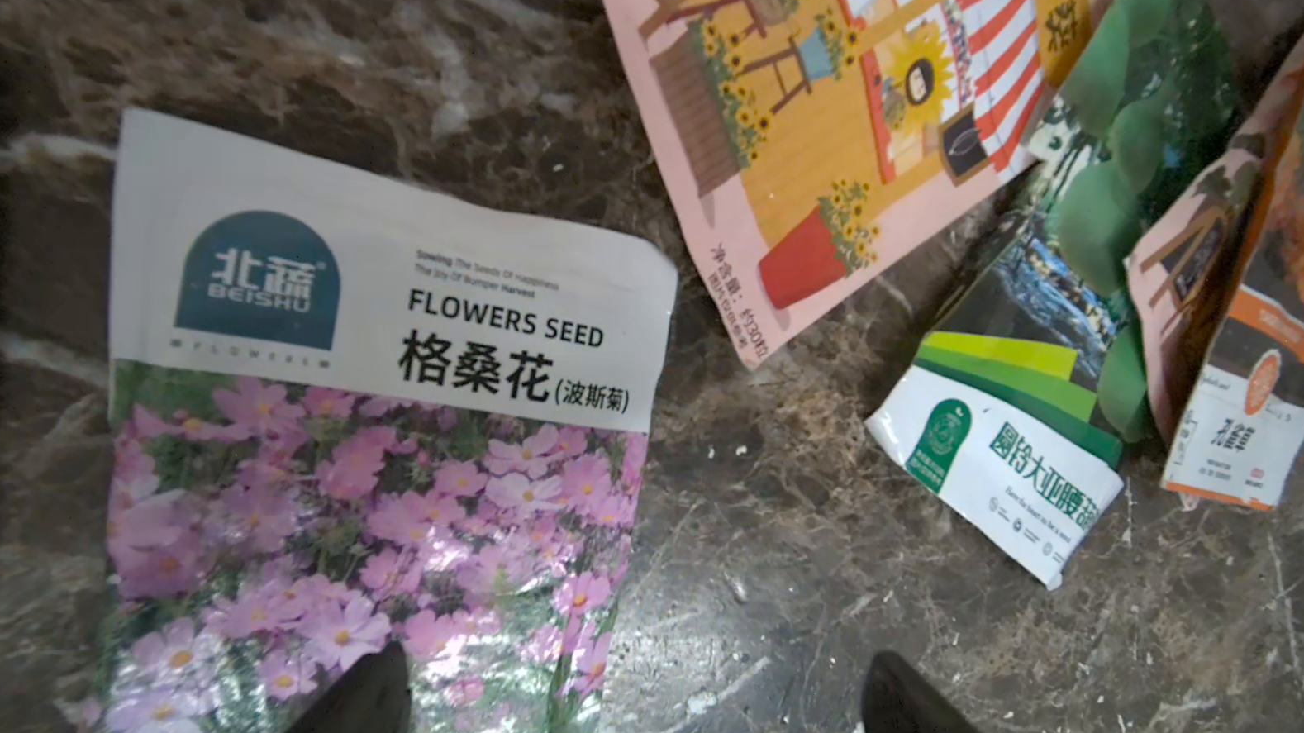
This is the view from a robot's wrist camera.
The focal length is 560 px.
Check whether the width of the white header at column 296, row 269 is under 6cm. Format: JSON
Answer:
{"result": true}
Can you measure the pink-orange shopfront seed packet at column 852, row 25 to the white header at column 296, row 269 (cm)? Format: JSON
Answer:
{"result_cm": 14.2}
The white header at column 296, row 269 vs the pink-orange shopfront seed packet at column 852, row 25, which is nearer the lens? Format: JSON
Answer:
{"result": "white header"}
